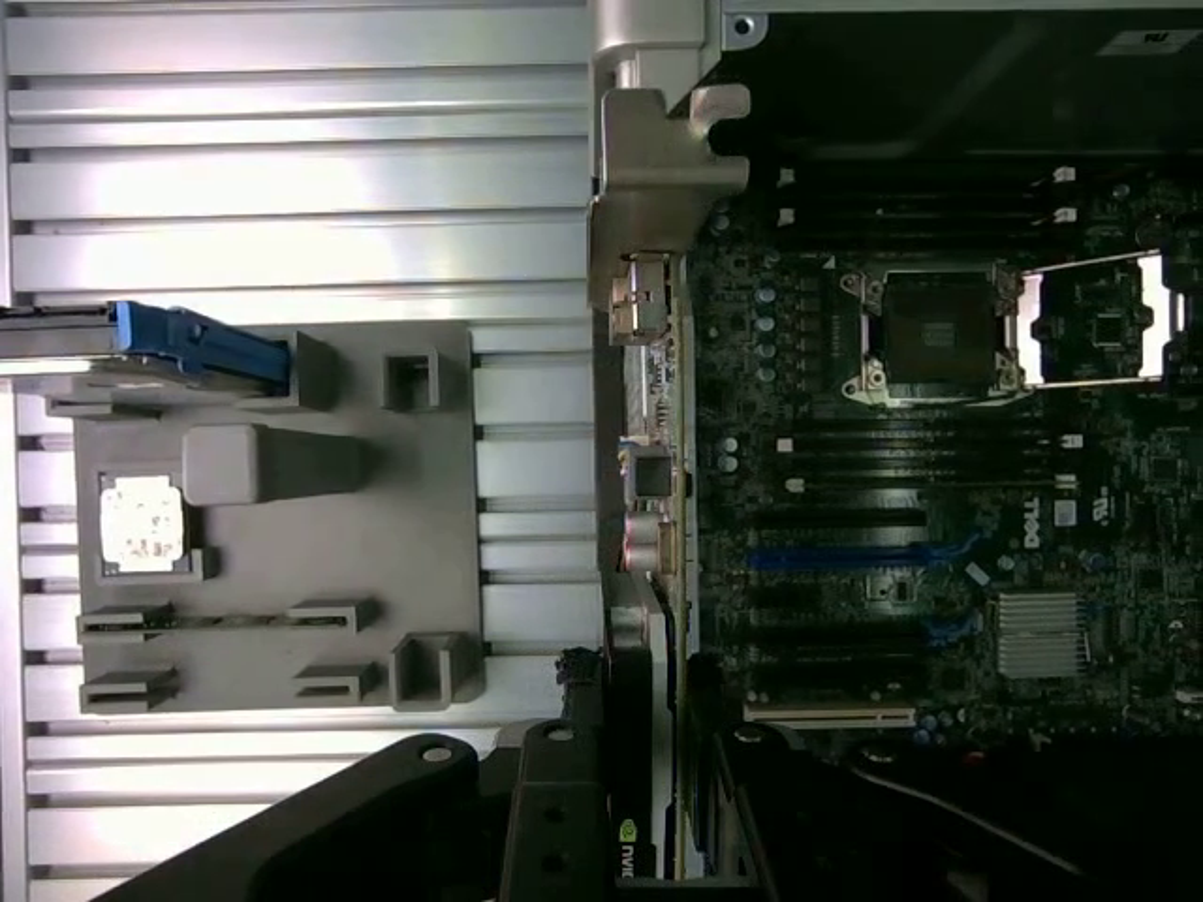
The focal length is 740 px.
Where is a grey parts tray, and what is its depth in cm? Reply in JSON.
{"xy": [277, 545], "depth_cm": 40.2}
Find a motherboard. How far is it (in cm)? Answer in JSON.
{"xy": [950, 403], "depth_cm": 38.6}
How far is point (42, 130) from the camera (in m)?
0.41
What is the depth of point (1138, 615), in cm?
38.9
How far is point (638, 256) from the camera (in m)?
0.15
